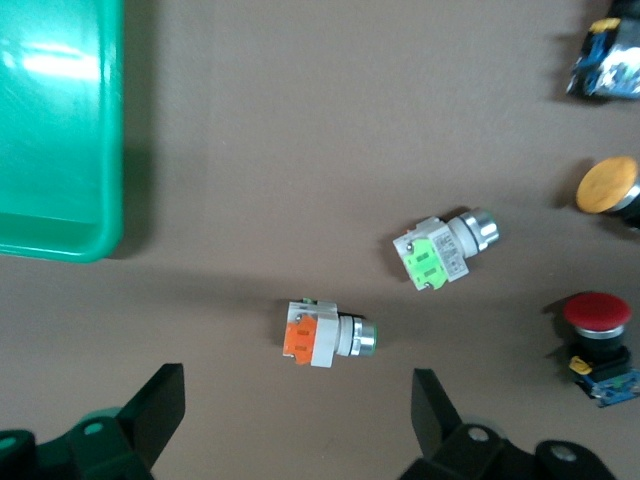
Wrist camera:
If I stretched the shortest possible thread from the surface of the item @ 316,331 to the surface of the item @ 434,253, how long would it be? 4cm
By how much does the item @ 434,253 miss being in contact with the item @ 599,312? 8cm
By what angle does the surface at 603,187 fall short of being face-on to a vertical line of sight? 82 deg
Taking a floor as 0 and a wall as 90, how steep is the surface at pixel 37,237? 63 deg
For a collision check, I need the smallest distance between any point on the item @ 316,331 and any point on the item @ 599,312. 14cm
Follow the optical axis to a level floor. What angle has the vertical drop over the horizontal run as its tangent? 75 deg
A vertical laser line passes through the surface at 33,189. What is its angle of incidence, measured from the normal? 1 deg
